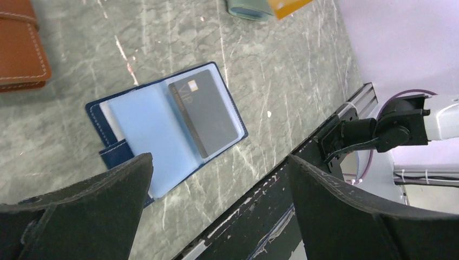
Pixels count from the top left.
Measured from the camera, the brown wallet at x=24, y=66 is 6 inches away.
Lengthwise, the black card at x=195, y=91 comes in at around 3 inches.
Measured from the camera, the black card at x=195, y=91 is 10 inches away.
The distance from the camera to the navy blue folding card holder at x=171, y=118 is 9 inches.
